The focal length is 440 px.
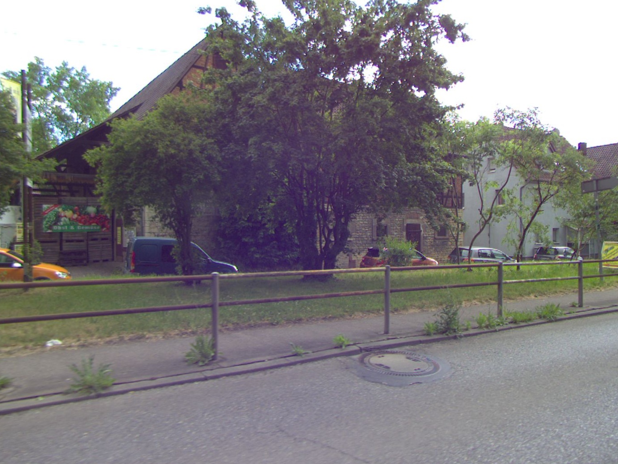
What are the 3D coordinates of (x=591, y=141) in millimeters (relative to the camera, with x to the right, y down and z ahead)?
(28604, -8848, 46048)

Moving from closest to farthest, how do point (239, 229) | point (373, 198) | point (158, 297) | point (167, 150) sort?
point (158, 297), point (167, 150), point (373, 198), point (239, 229)

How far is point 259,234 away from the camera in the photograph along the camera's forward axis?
20951 mm

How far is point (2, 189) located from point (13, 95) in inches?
71.7

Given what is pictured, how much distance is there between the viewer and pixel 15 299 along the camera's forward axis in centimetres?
748

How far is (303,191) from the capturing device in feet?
39.9

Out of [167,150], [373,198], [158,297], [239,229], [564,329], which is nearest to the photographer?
[564,329]

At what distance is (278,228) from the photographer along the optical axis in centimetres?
2111

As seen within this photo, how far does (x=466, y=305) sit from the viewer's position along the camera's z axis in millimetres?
8528

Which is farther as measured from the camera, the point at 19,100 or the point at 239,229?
the point at 239,229

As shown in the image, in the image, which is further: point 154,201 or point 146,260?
point 146,260

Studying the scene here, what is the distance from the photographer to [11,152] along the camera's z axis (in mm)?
8154

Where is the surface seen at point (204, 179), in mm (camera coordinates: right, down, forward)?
(-2213, -1054, 9227)

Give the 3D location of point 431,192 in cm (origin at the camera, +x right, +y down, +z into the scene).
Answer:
(268, -84, 978)

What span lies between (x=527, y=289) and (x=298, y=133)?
642 centimetres

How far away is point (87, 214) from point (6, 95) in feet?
51.4

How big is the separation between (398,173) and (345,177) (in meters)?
1.80

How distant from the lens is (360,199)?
11608 millimetres

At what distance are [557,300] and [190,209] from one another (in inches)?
323

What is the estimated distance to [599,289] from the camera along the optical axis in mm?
11165

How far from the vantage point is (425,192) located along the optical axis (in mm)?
9887

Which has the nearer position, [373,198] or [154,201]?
[154,201]

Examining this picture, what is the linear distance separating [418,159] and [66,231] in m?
18.2
